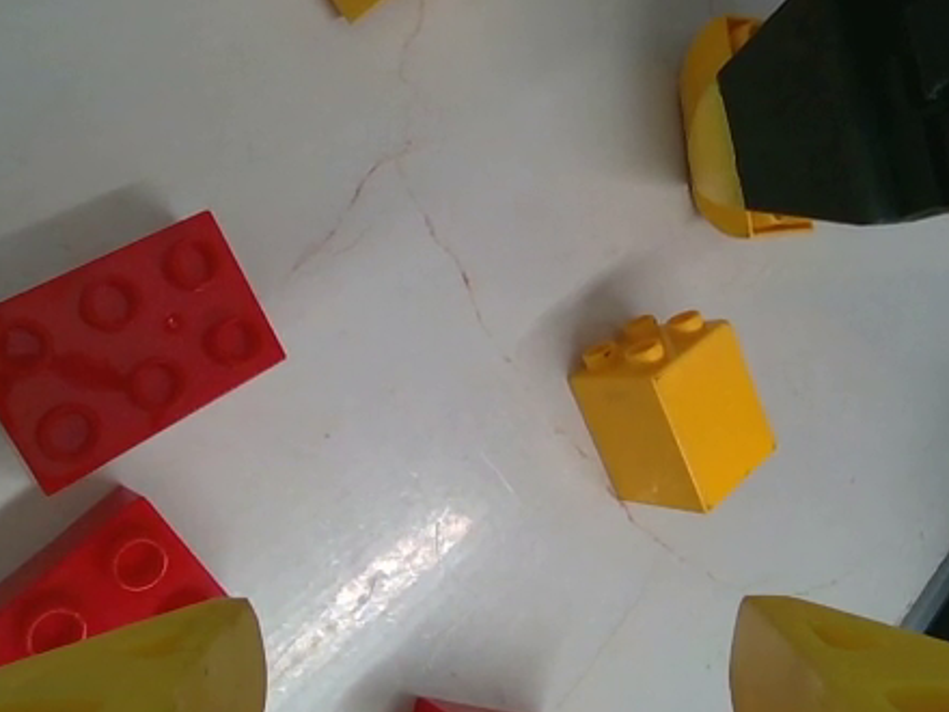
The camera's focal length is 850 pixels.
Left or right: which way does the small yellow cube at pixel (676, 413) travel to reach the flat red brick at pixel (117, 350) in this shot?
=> left
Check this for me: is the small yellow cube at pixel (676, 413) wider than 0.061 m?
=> no
